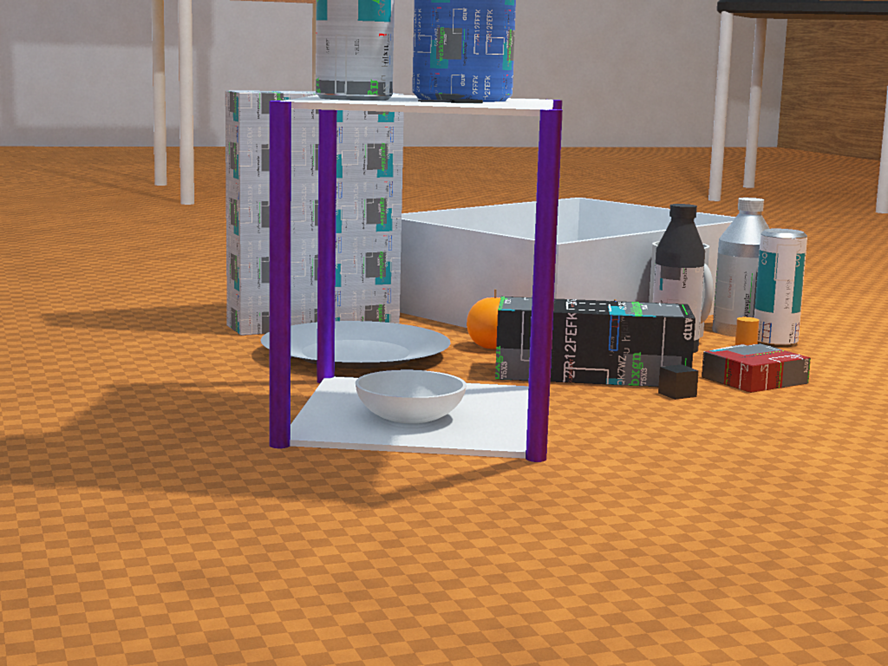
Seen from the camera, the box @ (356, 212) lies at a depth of five feet.
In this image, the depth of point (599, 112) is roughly sixteen feet.
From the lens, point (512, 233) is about six feet away.
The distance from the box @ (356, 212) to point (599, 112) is eleven feet.
